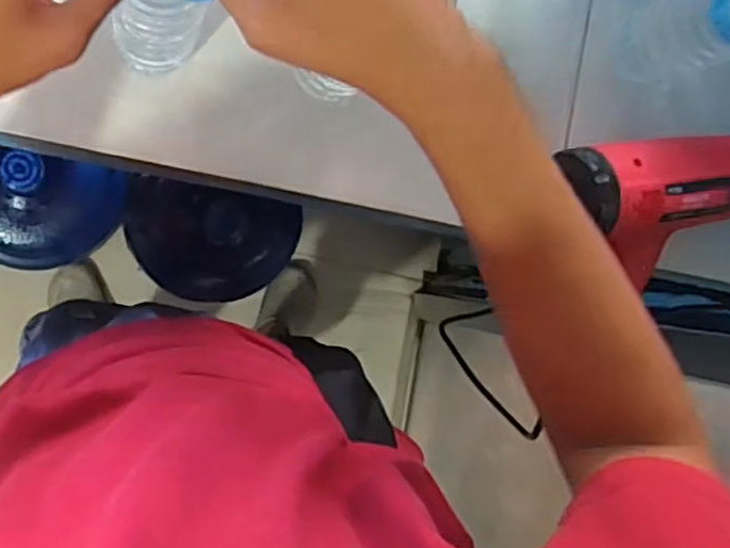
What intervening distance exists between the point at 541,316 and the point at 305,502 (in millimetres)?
139

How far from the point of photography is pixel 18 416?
39.5cm

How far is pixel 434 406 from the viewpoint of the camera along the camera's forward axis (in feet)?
4.802

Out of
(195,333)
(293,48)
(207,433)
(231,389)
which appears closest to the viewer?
(293,48)

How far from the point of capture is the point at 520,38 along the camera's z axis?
622mm

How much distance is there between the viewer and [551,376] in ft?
1.230

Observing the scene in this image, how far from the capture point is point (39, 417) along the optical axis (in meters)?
0.390

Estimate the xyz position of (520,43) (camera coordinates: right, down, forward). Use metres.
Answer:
(0.122, -0.191, 0.623)

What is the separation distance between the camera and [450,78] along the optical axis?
309mm

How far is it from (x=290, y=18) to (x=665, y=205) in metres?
0.362

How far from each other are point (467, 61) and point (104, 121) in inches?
12.14

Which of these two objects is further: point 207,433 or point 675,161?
point 675,161

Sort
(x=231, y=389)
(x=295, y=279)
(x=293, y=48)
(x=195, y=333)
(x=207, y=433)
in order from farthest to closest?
(x=295, y=279)
(x=195, y=333)
(x=231, y=389)
(x=207, y=433)
(x=293, y=48)

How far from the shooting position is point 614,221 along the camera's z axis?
55.9 centimetres

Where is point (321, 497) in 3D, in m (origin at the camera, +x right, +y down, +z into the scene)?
(-0.023, 0.105, 0.350)

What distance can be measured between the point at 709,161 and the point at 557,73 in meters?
0.131

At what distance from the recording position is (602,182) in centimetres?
55.2

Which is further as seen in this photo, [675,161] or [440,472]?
[440,472]

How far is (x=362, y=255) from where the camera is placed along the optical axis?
4.728 feet

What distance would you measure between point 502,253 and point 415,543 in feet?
0.443

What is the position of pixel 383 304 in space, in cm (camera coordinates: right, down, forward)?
(2.4, 5.7, 146.0)

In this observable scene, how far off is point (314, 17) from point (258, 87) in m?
0.265

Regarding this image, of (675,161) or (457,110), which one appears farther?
(675,161)
